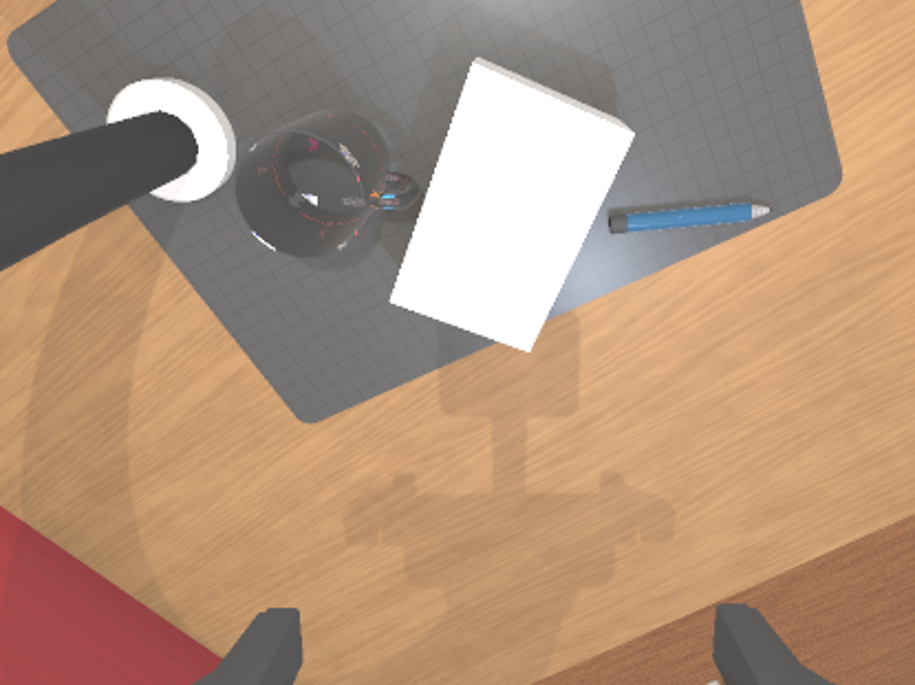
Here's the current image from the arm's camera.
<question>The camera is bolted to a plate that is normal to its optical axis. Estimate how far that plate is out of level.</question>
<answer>Approximately 28°.</answer>
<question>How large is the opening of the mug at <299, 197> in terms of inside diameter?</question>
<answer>Approximately 8 centimetres.</answer>
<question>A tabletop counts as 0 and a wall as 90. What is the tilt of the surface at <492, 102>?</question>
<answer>Approximately 0°.</answer>
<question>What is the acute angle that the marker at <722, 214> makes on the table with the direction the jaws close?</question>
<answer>Approximately 5°.</answer>
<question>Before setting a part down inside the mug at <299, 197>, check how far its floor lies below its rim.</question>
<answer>Approximately 10 centimetres.</answer>
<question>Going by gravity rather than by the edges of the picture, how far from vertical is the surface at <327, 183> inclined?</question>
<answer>Approximately 90°.</answer>
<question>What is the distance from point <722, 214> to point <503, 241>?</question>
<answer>Approximately 18 centimetres.</answer>
